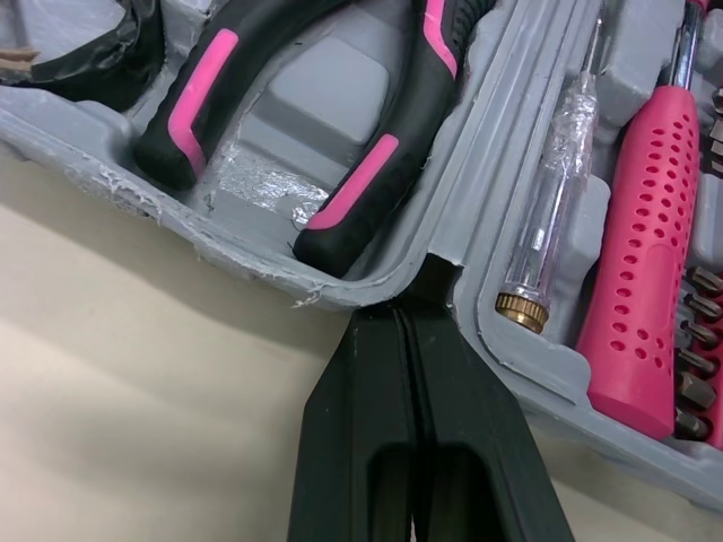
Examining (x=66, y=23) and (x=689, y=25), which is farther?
(x=689, y=25)

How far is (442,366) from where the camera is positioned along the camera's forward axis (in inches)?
2.66

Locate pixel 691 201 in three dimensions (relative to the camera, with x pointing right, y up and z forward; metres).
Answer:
(0.083, 0.019, 0.110)

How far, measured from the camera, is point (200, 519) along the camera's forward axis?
76mm

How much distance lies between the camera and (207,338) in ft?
0.282

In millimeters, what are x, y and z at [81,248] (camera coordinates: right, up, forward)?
(-53, 5, 85)

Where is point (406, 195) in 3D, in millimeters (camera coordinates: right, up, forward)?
(10, 16, 92)

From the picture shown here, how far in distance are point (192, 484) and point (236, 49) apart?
0.082 metres

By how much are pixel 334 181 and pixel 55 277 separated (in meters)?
0.057

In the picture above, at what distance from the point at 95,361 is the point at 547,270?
0.290ft

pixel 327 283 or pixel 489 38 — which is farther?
pixel 489 38

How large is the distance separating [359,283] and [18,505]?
6.4 centimetres

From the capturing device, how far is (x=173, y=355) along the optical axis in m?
0.084

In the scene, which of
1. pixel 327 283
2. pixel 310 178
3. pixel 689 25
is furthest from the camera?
pixel 689 25

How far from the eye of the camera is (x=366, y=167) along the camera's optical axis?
87 mm

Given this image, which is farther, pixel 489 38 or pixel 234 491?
pixel 489 38

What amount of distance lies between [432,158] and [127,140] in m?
0.058

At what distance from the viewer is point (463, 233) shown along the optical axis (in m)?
0.086

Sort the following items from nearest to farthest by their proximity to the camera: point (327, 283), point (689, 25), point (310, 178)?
point (327, 283), point (310, 178), point (689, 25)

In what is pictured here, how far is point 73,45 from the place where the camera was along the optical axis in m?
0.082

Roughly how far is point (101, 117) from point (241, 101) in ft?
0.093

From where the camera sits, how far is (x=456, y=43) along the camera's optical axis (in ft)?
0.344

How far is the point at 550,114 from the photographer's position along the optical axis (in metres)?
0.104
